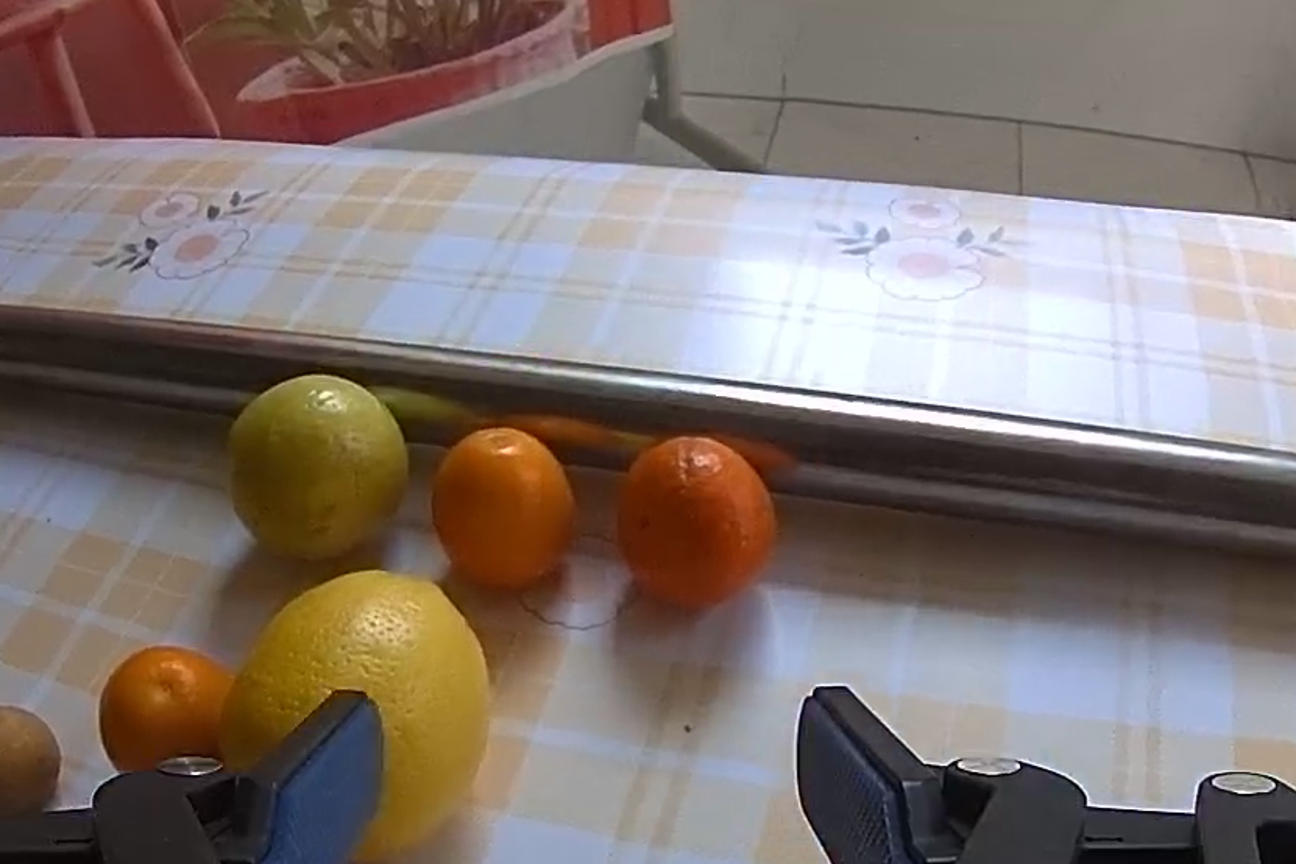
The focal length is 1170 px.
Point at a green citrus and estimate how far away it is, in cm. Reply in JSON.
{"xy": [320, 463], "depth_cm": 28.6}
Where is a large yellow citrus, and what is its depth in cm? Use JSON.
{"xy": [415, 662], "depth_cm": 22.8}
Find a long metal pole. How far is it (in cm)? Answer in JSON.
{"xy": [799, 423], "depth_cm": 29.1}
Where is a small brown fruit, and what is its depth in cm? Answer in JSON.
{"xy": [5, 755], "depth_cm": 24.9}
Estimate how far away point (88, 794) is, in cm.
26.2
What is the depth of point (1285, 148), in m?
1.24
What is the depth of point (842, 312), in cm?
36.4
